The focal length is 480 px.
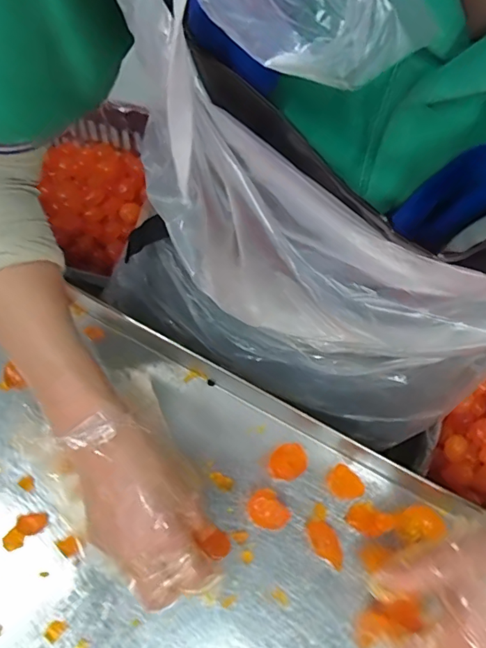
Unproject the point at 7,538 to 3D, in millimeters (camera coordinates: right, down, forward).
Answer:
(-172, 157, 348)

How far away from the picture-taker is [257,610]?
348 mm

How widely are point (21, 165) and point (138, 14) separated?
0.16 meters

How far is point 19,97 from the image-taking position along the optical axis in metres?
0.25

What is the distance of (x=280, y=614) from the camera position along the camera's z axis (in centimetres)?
34.8

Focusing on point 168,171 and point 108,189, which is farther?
point 108,189

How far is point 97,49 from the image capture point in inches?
8.83

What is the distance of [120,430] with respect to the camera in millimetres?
295

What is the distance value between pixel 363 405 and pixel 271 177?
239 mm

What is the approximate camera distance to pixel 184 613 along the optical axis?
0.34 meters

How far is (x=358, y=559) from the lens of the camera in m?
0.36

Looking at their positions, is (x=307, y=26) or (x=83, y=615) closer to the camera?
(x=307, y=26)

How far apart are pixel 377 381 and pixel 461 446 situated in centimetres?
28.9

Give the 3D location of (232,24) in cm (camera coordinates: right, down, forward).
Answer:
(-0.3, -8.4, 13.4)

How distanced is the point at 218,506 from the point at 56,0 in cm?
33.0

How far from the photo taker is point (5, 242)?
29.1 centimetres

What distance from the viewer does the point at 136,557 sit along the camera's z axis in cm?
29.6

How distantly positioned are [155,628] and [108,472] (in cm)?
13.4

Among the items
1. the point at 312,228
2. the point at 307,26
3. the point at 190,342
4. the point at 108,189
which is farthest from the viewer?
the point at 108,189

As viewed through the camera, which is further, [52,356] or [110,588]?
[110,588]

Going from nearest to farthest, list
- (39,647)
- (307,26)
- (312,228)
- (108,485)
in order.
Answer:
(307,26)
(312,228)
(108,485)
(39,647)

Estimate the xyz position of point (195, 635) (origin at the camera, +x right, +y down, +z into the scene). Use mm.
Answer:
(-34, 222, 339)

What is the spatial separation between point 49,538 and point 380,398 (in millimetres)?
266
